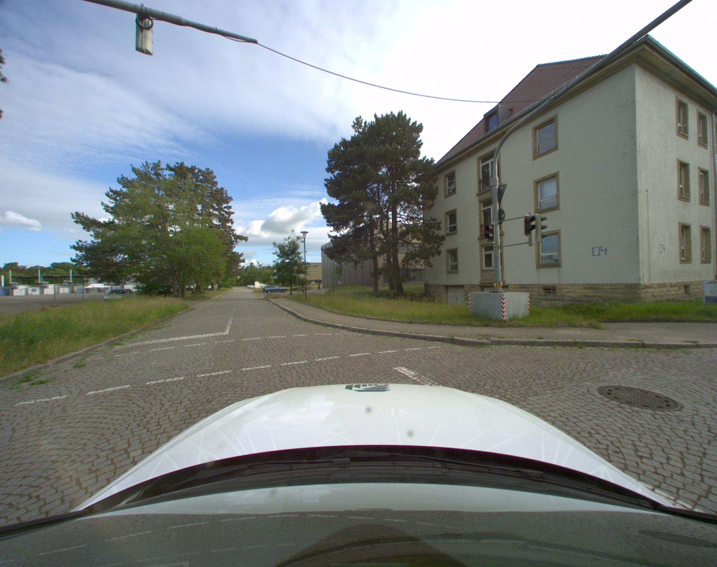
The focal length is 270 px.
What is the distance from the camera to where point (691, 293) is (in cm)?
1528

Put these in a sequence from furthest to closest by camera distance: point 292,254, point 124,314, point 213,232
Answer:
point 213,232
point 292,254
point 124,314

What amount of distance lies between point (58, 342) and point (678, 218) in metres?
26.6

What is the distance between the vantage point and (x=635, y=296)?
13016 mm

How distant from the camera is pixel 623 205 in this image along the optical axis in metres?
13.4

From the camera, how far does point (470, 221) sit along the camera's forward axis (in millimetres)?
22318

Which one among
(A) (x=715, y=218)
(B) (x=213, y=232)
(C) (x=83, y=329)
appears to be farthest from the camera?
(B) (x=213, y=232)

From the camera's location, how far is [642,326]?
27.4 feet

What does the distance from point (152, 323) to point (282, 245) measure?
21.2 m

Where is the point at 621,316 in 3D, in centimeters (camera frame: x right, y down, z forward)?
(1071, 143, 1111)

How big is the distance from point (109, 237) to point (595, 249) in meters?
40.6

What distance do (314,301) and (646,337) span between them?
1636 centimetres

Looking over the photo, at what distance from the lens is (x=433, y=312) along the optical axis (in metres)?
10.2

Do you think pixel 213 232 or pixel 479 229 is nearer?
pixel 479 229

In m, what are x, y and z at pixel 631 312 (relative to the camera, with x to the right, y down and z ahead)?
(10.93, 1.23, 10.92)

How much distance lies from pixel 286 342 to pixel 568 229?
55.8 feet

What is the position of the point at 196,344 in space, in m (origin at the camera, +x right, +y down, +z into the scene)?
(-4.43, 1.65, 7.12)

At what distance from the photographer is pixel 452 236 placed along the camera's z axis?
2433 cm

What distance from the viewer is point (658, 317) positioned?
9.96 m

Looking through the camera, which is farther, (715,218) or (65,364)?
(715,218)

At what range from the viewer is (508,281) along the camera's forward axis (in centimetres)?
1933

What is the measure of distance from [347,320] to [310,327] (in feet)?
5.09

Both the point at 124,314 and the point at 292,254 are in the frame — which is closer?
the point at 124,314
